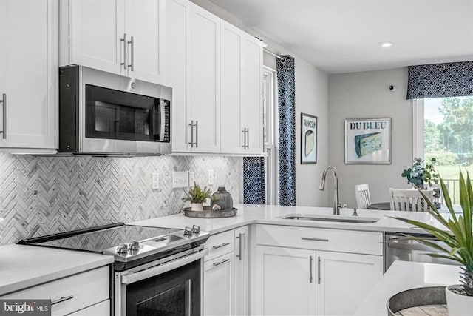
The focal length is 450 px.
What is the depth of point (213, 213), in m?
3.238
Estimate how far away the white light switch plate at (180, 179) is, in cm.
343.9
